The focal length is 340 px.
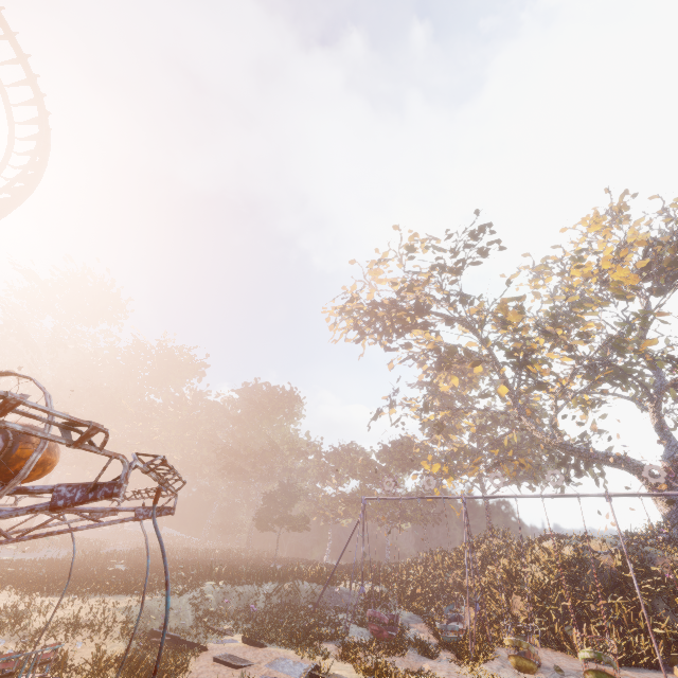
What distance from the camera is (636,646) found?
1450 cm

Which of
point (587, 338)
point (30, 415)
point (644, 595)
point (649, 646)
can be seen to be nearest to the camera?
point (30, 415)

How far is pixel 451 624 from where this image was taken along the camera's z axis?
1697 centimetres

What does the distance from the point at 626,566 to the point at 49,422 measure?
26277 mm

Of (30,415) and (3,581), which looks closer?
(30,415)

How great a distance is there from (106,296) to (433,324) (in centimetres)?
5984

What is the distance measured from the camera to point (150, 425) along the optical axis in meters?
60.4

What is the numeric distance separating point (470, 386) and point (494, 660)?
40448 mm

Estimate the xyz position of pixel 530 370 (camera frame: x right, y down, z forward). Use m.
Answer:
(12.95, 2.12, 22.95)

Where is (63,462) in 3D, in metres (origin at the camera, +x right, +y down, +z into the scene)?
(-42.48, 19.00, 52.19)

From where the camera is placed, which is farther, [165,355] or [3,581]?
[165,355]

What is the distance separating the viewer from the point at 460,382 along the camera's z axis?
52.0 m

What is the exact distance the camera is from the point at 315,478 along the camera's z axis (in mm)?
61312

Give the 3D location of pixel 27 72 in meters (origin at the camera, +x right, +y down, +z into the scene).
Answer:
(-14.55, -12.43, 15.81)

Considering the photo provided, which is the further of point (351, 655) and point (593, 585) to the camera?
point (593, 585)

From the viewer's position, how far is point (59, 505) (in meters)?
2.36

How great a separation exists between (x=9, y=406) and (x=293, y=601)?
89.1 feet

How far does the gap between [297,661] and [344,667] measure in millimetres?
1688

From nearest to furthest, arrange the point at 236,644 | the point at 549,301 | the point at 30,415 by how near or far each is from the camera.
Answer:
1. the point at 30,415
2. the point at 236,644
3. the point at 549,301

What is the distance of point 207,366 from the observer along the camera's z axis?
71250 mm

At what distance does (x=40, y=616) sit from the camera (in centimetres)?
1272

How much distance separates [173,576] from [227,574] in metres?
4.21

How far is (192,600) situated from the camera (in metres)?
17.3
